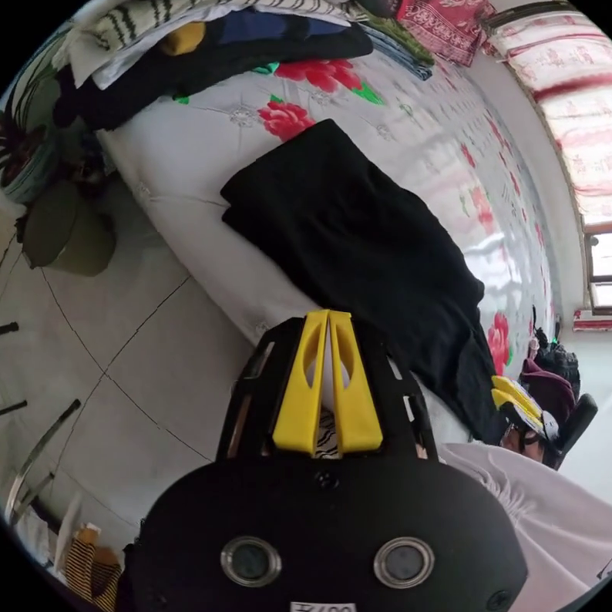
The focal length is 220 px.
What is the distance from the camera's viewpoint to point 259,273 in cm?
17.5

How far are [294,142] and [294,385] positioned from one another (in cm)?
18.6

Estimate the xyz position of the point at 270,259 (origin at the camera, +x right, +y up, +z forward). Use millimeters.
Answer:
(-29, 38, 174)

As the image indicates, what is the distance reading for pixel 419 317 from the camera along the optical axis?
22.7cm

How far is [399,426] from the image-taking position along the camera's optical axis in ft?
0.194

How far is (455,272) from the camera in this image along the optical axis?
0.757ft

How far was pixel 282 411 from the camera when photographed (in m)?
0.068

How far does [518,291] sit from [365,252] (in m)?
0.660

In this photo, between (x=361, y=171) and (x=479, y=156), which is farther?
(x=479, y=156)

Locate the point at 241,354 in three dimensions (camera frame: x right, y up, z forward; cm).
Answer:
(-25.5, -18.8, 82.5)

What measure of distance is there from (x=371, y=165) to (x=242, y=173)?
0.134 metres

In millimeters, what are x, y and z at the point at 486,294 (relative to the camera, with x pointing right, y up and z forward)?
(363, 25, 342)

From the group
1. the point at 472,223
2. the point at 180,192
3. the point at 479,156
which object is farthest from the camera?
the point at 479,156

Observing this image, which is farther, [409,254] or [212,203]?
[409,254]

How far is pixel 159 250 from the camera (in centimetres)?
74.3

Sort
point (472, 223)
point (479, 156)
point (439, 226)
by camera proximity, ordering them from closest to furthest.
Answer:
1. point (439, 226)
2. point (472, 223)
3. point (479, 156)

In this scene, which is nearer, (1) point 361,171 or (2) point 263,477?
(2) point 263,477

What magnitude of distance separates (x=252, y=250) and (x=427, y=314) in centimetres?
20.6

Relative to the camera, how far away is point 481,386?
0.303 meters

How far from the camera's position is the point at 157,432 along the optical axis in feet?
2.178

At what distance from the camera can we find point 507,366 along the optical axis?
1.316 ft

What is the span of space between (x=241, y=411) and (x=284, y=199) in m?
0.146

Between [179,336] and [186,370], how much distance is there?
12.9 centimetres
